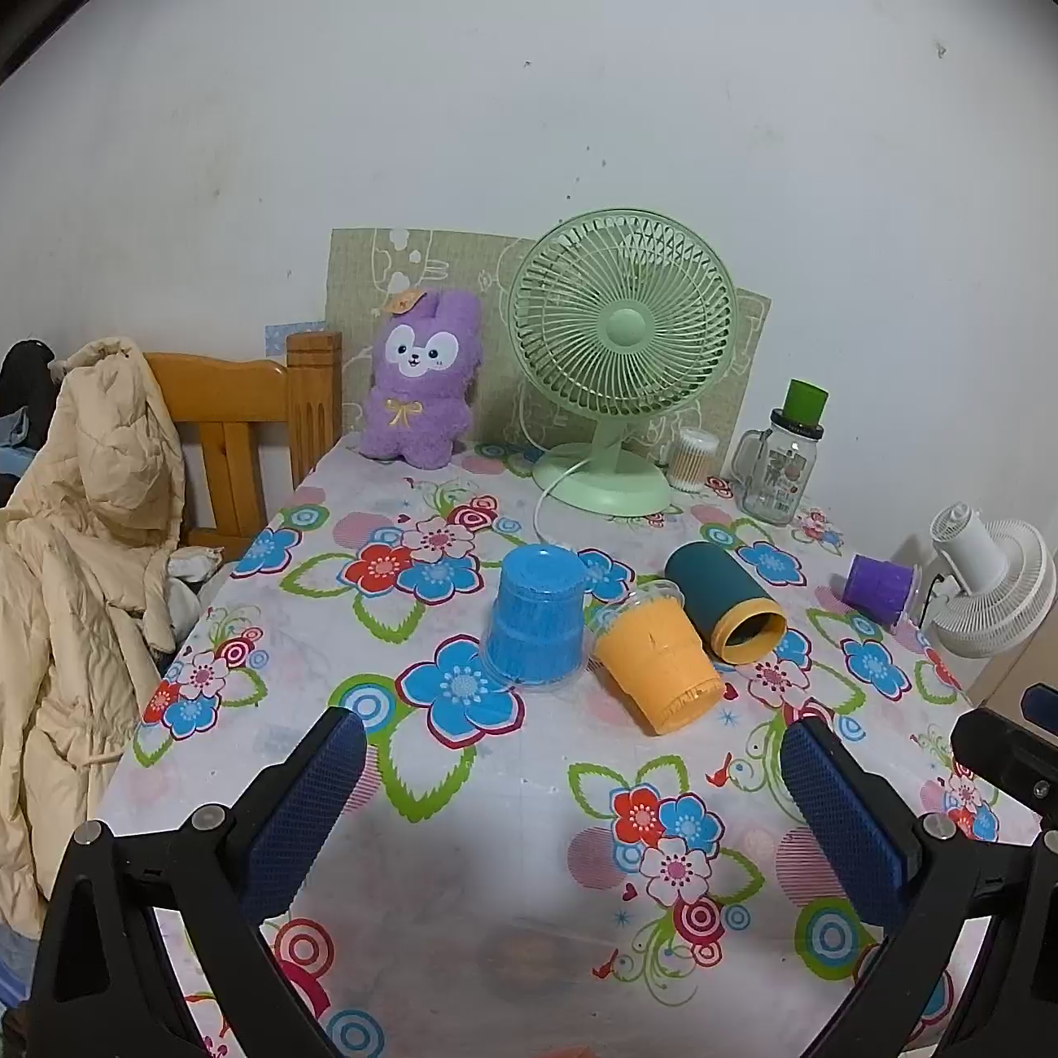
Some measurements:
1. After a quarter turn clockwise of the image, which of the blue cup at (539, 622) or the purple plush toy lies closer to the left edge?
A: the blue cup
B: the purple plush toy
A
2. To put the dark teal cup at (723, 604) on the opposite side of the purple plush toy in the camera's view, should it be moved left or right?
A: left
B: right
A
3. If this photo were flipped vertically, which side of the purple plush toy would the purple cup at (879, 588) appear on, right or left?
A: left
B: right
B
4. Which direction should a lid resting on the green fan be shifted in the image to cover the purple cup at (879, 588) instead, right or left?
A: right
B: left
A
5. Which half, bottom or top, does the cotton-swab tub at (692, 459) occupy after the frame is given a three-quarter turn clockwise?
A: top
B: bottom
A
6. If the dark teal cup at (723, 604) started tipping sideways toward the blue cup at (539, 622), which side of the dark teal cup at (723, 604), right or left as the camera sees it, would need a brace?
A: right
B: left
B
